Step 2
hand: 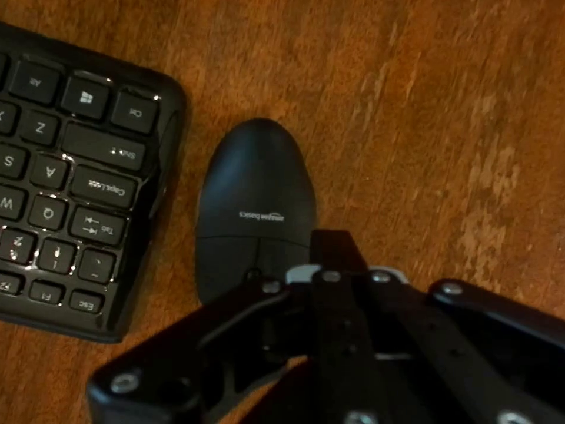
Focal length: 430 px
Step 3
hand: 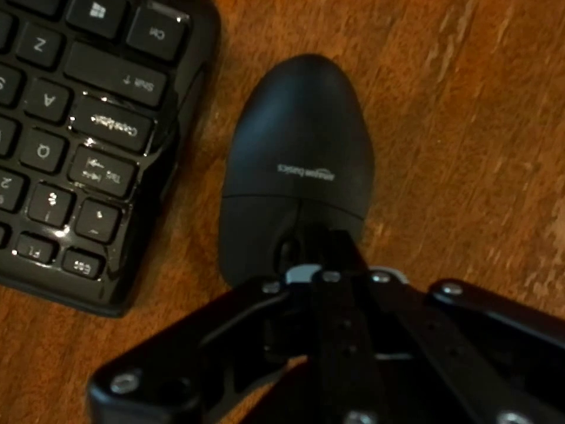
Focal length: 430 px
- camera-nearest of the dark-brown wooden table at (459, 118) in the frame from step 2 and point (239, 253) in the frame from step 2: point (239, 253) in the frame from step 2
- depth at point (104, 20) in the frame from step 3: 16.2 centimeters
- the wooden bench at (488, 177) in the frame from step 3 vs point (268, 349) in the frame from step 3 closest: point (268, 349) in the frame from step 3
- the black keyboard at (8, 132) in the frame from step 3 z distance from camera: 15.7 centimeters
